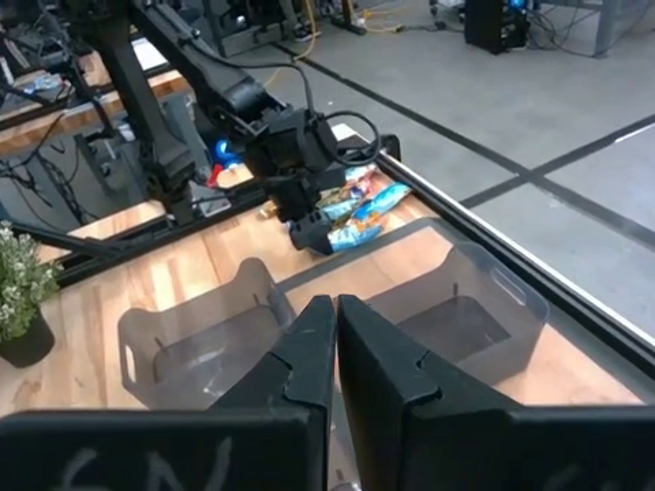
The camera is separated from the surface at x=351, y=261 by 661 mm.
The photo places the surface at x=602, y=383 at a depth of 457 mm.
The photo places the surface at x=524, y=160 at a depth of 2269 mm.
The direct distance between the surface at x=524, y=160 and the surface at x=532, y=431 works out to 2468 mm.
The scene depth at the surface at x=375, y=422 is 76 mm.
